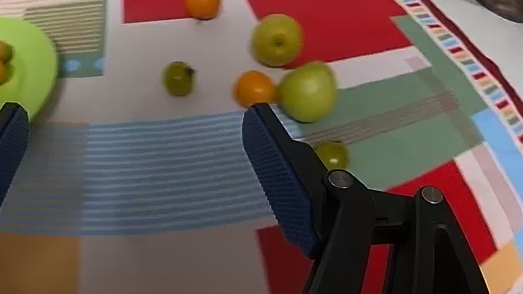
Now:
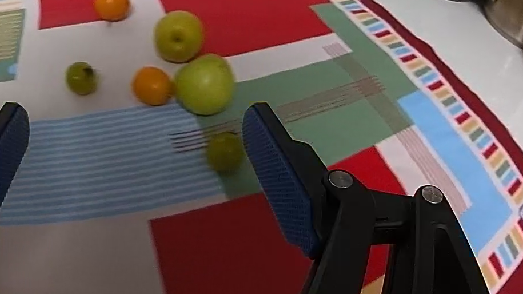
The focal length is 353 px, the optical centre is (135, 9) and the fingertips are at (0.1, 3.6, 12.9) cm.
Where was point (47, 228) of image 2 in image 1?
[144, 238]
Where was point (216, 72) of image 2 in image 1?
[324, 80]
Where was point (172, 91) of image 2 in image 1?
[276, 97]
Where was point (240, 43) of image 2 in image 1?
[329, 51]
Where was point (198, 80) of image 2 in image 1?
[305, 87]
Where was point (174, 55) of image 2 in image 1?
[274, 59]
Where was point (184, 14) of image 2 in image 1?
[285, 17]
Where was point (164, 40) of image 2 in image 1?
[265, 44]
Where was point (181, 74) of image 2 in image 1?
[287, 80]
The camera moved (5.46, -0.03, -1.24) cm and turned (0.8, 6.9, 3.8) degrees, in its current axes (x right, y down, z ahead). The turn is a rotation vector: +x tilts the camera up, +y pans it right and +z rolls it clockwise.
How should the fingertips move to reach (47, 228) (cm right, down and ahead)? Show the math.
In image 1: (144, 238)
Lens distortion: too large to triangulate
Depth by eye ≈ 20.3 cm
Right of the camera ≈ -6.1 cm
Down from the camera ≈ 15.0 cm
From the fingertips = (right, down, depth) - fingertips = (-6.1, 15.0, 20.3) - (0.1, 3.6, 12.9) = (-6.2, 11.4, 7.4) cm
Between the fingers? no
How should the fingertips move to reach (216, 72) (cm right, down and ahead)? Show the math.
In image 1: (324, 80)
Lens distortion: too large to triangulate
Depth by eye ≈ 26.8 cm
Right of the camera ≈ 6.3 cm
Down from the camera ≈ 4.9 cm
From the fingertips = (right, down, depth) - fingertips = (6.3, 4.9, 26.8) - (0.1, 3.6, 12.9) = (6.2, 1.3, 13.9) cm
Between the fingers? no
